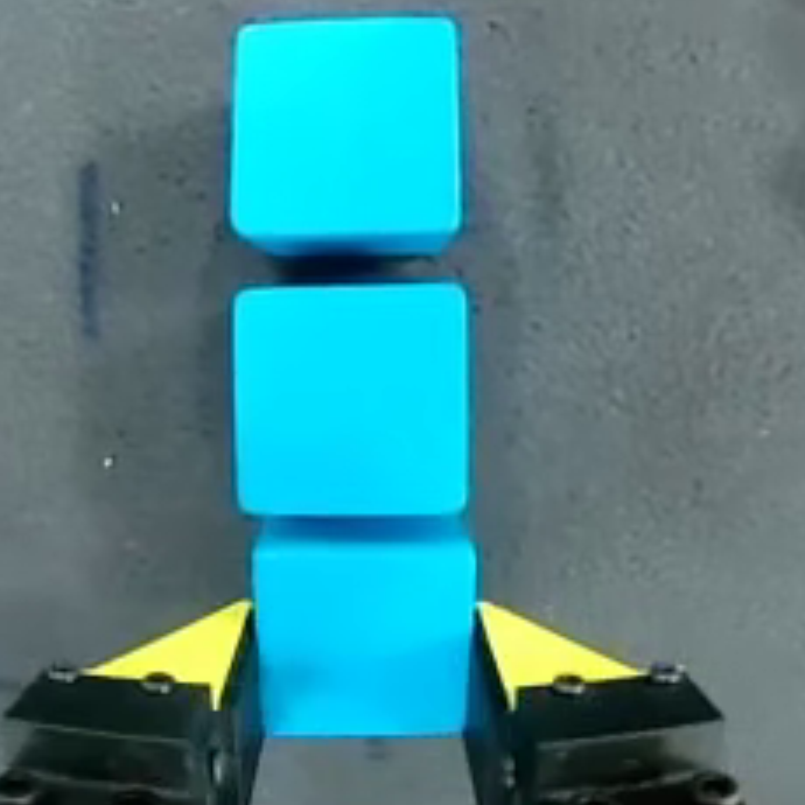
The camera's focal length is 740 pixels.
The true width of the blue cube at (348, 106) is 3.0 centimetres.
